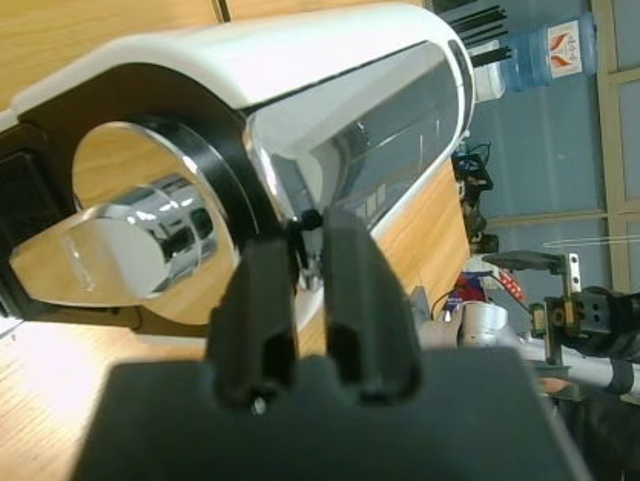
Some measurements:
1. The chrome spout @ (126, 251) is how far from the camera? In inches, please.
4.4 in
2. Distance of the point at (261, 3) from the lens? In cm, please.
46.7 cm
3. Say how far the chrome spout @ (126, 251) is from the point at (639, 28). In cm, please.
278.7 cm
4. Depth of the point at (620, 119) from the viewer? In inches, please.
93.1 in
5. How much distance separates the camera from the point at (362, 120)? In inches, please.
6.0 in
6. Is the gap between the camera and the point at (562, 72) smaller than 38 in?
no
